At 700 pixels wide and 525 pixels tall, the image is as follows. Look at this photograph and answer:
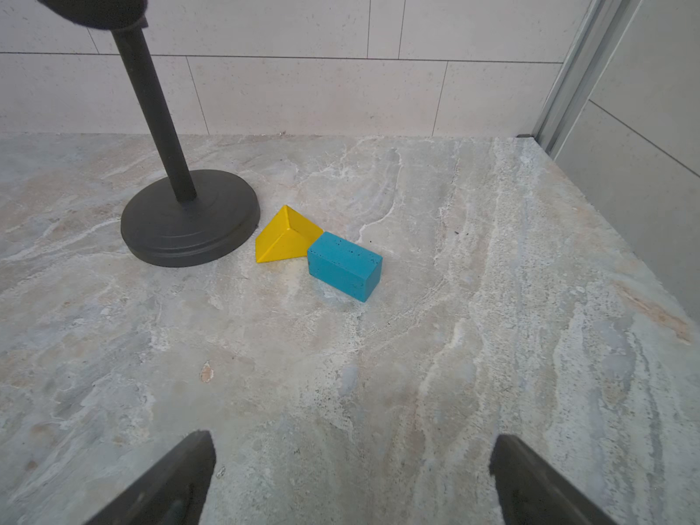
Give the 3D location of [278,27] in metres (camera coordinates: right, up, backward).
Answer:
(-0.080, 0.247, -0.342)

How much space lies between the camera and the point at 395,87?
38.0 centimetres

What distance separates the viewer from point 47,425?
16.1cm

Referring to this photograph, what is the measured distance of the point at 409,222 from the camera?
0.912ft

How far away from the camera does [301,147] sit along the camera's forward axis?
1.218ft

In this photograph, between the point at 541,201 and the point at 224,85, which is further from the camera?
the point at 224,85

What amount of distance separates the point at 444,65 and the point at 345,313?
0.325 meters

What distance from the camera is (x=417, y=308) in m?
0.213

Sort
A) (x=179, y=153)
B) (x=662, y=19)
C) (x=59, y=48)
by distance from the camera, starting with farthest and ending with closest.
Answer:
(x=59, y=48)
(x=662, y=19)
(x=179, y=153)

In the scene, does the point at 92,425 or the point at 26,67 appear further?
the point at 26,67

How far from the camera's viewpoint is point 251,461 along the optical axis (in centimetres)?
14.9

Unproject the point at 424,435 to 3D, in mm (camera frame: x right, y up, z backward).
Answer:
(41, -89, -158)

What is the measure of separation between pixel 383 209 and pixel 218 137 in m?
0.247

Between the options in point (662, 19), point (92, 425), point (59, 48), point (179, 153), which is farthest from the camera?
point (59, 48)

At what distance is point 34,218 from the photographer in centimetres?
27.8

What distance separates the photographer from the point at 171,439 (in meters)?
0.156

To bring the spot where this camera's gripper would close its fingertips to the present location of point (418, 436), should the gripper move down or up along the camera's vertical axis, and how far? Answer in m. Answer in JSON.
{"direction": "down", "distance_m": 0.035}

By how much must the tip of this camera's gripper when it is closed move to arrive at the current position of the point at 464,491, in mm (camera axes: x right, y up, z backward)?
(55, -52, -48)

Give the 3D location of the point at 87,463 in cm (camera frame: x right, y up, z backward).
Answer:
(-13.4, -9.6, -14.8)

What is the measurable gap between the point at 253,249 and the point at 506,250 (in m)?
0.218

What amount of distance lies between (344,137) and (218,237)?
0.739 ft

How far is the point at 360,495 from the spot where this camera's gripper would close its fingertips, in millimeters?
70

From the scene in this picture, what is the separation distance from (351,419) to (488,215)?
221 mm

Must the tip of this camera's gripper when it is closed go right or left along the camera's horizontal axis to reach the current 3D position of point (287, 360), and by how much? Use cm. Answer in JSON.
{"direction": "left", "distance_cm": 4.1}

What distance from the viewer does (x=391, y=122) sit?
40.5 centimetres

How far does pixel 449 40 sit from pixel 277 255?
0.315 metres
